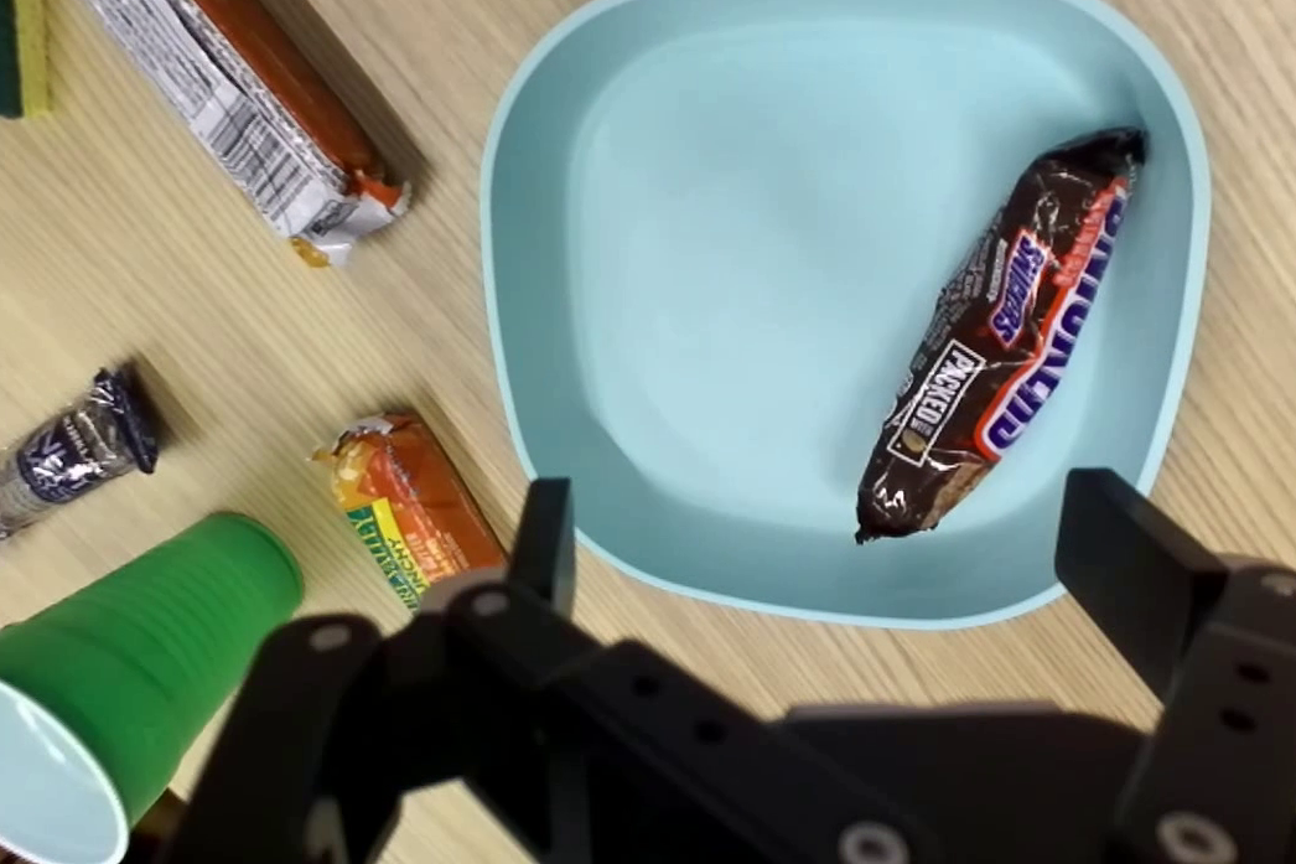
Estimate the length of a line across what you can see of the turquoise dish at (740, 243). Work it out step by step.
Actual size ≈ 18.6 cm
Edge pixels: (486, 300), (1199, 300)
Size in pixels = 1199 - 486 = 713 px
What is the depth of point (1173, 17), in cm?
21.6
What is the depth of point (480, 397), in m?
0.324
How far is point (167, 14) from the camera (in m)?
0.263
